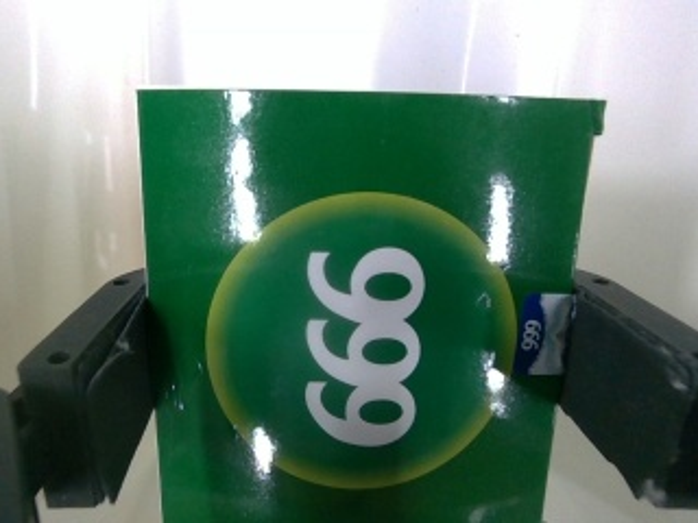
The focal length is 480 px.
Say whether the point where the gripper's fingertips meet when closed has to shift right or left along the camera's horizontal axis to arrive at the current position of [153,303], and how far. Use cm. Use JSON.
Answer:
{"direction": "left", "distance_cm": 3.4}

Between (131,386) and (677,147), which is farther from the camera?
(677,147)

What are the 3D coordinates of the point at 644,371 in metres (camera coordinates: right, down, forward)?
(0.043, 0.016, 0.073)

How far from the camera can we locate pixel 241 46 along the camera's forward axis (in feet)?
0.522

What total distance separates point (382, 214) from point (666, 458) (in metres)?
0.053

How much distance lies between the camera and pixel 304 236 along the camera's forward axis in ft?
0.261

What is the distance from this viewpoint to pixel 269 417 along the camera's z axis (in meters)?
0.084

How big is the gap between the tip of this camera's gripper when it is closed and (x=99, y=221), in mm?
107

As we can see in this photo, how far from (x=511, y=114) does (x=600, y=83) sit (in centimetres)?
11.9

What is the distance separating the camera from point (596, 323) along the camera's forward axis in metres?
0.082

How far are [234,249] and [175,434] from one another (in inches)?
1.44

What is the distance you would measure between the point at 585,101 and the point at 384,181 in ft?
0.115

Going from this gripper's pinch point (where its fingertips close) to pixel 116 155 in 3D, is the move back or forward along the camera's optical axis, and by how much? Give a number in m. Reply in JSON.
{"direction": "forward", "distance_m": 0.046}

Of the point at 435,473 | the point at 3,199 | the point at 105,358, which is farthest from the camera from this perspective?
the point at 3,199

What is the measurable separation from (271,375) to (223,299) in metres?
0.016

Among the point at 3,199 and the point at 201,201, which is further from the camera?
the point at 3,199

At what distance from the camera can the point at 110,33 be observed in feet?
0.498

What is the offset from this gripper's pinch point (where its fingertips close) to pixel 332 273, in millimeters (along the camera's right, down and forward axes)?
(-2, -6, -33)

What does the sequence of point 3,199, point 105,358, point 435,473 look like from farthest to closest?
1. point 3,199
2. point 435,473
3. point 105,358

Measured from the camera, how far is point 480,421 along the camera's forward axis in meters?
0.089

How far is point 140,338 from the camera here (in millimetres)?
79

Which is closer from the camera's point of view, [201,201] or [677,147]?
[201,201]

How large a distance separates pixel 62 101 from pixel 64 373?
13.5 cm

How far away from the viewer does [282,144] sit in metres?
0.077

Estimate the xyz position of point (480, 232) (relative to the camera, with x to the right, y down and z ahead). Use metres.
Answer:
(0.022, -0.005, 0.083)

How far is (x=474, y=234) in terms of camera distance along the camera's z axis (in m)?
0.083

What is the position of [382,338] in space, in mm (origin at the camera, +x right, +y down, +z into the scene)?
(6, 14, 84)
